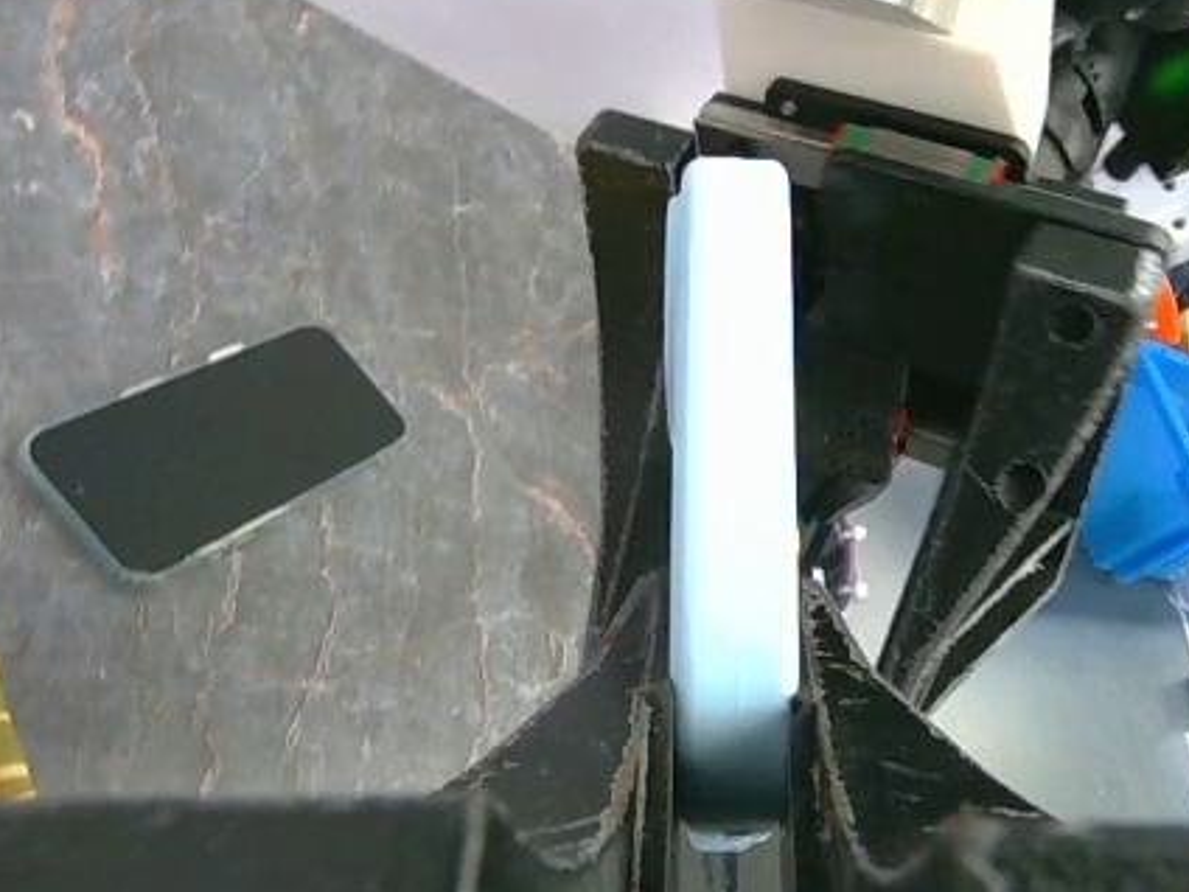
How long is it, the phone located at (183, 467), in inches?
5.7 in
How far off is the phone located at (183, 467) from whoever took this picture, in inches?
17.1 in
